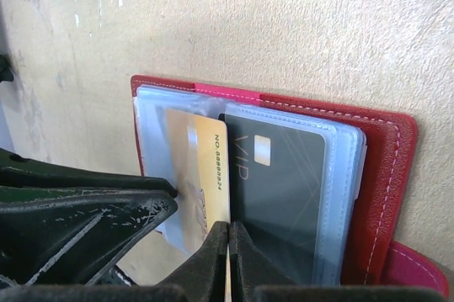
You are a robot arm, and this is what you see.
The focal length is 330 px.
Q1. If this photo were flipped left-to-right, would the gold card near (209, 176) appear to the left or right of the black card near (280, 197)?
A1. right

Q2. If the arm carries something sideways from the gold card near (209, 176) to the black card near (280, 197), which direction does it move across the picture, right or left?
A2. right

